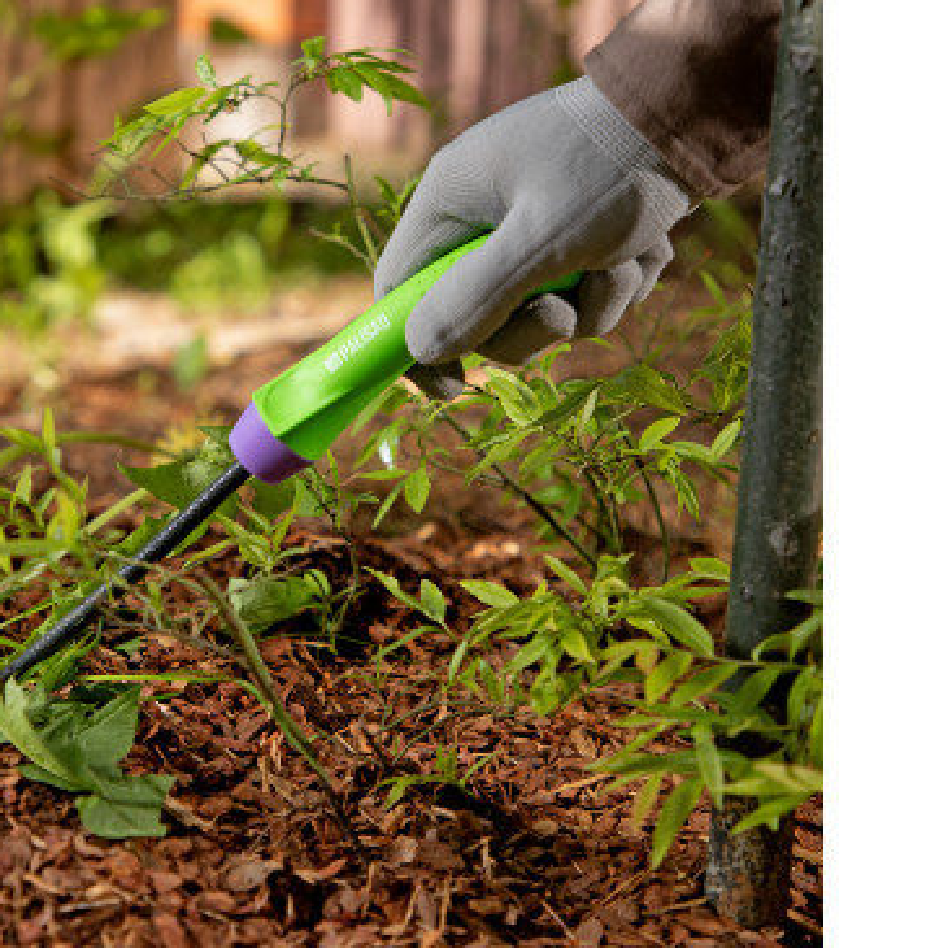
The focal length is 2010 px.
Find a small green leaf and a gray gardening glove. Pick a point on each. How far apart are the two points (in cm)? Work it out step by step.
Small green leaf: at (271, 601), depth ≈ 96.6 cm
Gray gardening glove: at (536, 227), depth ≈ 86.5 cm
Gap in the image plane ≈ 20.6 cm
Depth gap = 96.6 − 86.5 = 10.1 cm
Total distance = √(gap in the image plane² + depth gap²) = √(20.6² + 10.1²) = 22.9 cm
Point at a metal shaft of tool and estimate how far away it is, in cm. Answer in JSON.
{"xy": [131, 572], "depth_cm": 91.2}
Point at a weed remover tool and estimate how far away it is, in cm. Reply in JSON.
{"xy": [284, 429], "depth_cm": 87.2}
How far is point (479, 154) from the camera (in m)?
0.881
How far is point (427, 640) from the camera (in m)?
1.038
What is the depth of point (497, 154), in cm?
87.7
